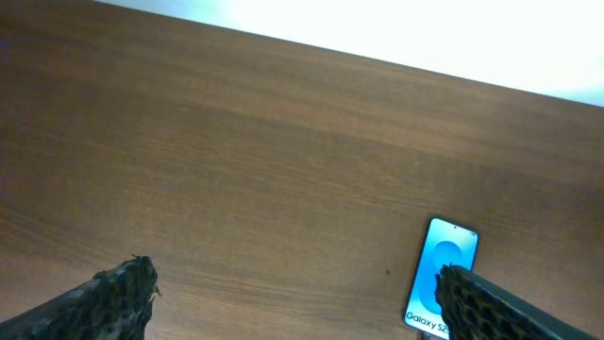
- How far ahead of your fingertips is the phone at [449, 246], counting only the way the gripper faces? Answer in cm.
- 28.5 centimetres
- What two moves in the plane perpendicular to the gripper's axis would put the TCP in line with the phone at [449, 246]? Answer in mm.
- right: 217 millimetres, then down: 227 millimetres
